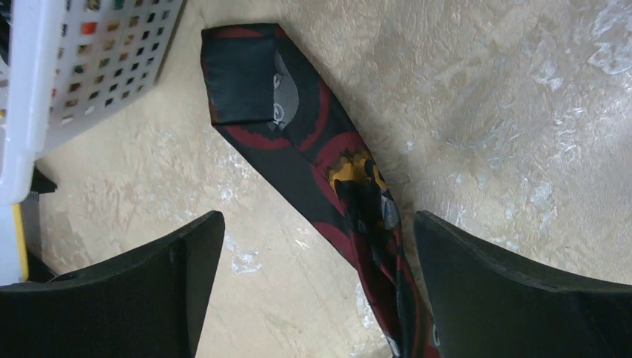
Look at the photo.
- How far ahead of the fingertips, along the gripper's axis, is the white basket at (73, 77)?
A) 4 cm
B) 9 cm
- A) 4 cm
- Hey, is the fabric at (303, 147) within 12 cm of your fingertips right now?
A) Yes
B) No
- A) Yes
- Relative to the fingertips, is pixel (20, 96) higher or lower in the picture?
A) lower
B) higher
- B) higher
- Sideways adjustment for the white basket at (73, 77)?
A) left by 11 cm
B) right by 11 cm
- A) left by 11 cm
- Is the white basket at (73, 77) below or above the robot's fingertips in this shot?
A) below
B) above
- B) above
